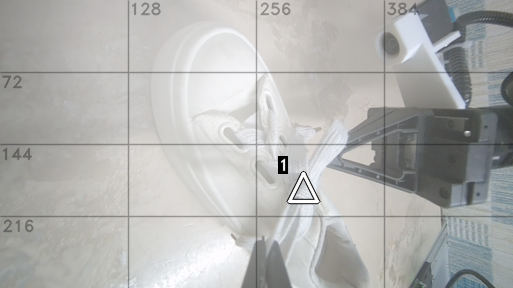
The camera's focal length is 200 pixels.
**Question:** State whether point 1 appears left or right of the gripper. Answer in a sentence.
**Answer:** Relative to my fingers, point 1 is on my right.

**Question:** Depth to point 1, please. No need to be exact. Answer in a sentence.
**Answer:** Relative to the camera, point 1 sits at a depth of 5 inches.

